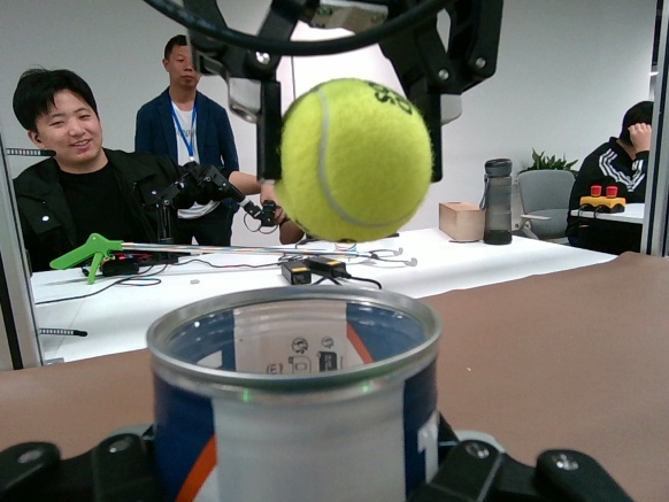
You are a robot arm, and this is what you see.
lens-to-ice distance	no ice visible
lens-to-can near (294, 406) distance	83 millimetres
